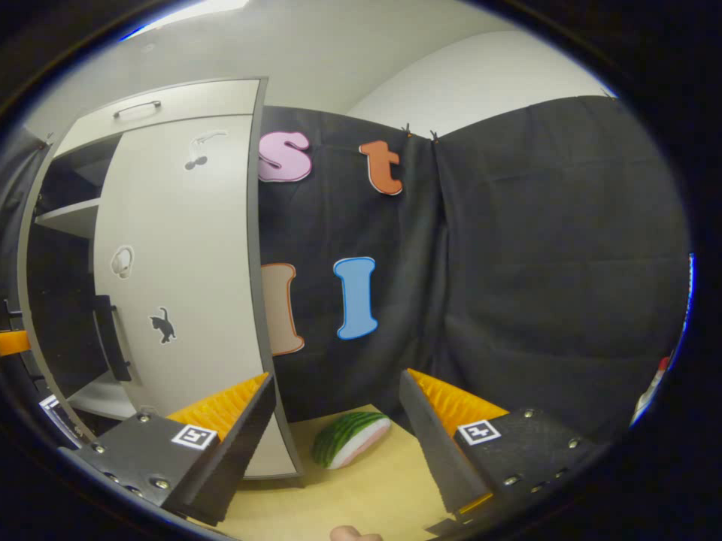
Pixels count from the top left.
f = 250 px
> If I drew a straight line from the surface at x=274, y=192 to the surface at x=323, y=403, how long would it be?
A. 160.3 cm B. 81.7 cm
B.
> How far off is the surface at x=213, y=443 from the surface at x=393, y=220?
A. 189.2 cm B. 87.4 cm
B.
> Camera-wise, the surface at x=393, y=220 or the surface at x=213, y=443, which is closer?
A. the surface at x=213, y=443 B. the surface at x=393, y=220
A.
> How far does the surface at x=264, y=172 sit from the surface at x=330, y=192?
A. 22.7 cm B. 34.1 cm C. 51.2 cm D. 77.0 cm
A.
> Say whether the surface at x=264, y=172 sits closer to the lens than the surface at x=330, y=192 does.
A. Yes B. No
A.
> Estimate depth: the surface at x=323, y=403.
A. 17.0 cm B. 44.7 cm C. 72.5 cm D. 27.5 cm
C.
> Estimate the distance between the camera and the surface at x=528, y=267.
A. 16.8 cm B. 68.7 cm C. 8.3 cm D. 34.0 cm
B.
